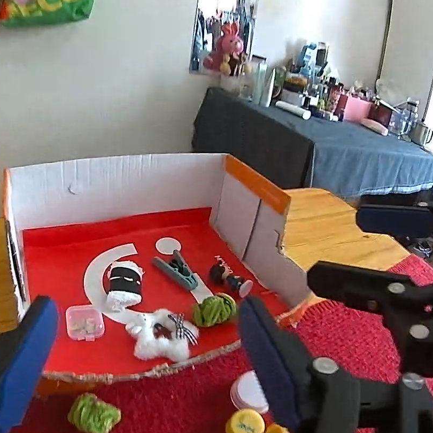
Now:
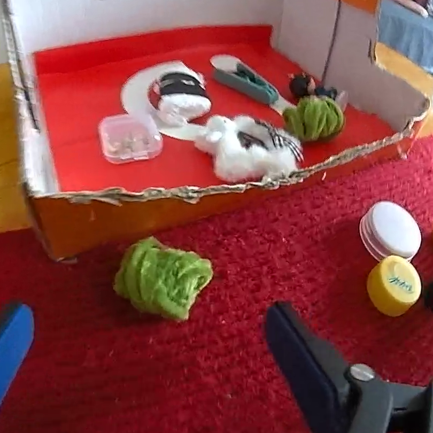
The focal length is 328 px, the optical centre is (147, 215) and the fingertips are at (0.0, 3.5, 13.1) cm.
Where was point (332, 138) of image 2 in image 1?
[226, 322]
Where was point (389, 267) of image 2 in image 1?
[240, 417]
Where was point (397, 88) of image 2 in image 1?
[293, 273]
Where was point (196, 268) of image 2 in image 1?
[110, 414]
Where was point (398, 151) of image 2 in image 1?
[289, 322]
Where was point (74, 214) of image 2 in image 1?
[48, 381]
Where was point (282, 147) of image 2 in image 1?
[181, 337]
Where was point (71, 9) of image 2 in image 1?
[53, 200]
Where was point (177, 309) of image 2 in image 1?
out of view
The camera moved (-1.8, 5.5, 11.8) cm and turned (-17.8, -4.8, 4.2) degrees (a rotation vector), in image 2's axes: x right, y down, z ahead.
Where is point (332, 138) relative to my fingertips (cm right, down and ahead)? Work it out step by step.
Same point in image 1: (226, 322)
Lens distortion: too large to triangulate
Depth ~ 19.6 cm
Right of the camera ~ 12.8 cm
Down from the camera ~ -5.4 cm
Offset = (right, down, depth) - fingertips = (12.8, -5.4, 19.6) - (0.0, 3.5, 13.1) = (12.8, -8.9, 6.5) cm
Between the fingers? no
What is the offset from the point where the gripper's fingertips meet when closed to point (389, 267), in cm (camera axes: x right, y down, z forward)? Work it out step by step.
Same point in image 1: (240, 417)
Lens distortion: too large to triangulate
Depth ~ 12.8 cm
Right of the camera ~ 11.9 cm
Down from the camera ~ 2.5 cm
Offset = (right, down, depth) - fingertips = (11.9, 2.5, 12.8) - (0.0, 3.5, 13.1) = (11.9, -1.0, -0.3) cm
Between the fingers? no
